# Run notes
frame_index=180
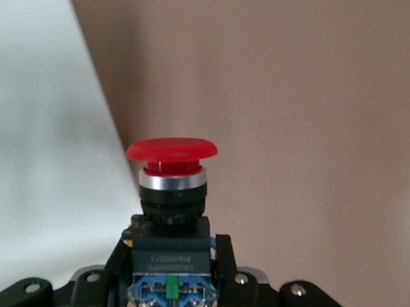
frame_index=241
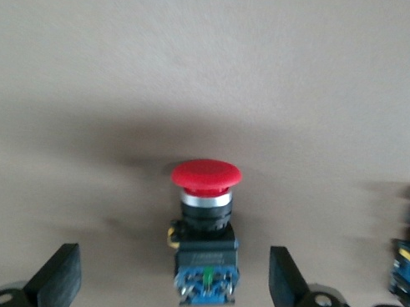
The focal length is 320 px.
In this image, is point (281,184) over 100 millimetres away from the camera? yes
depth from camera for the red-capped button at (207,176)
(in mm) approx. 178 millimetres
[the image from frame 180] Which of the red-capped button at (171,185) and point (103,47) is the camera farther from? point (103,47)
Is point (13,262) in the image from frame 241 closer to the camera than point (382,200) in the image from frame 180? yes
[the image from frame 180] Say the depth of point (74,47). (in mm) approx. 252 millimetres
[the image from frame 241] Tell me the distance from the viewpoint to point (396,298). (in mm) approx. 226 millimetres
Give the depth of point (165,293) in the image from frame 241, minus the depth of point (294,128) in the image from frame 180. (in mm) -214 millimetres
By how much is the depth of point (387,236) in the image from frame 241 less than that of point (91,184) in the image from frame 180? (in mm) 44 millimetres
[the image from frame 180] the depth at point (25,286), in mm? approx. 111 millimetres
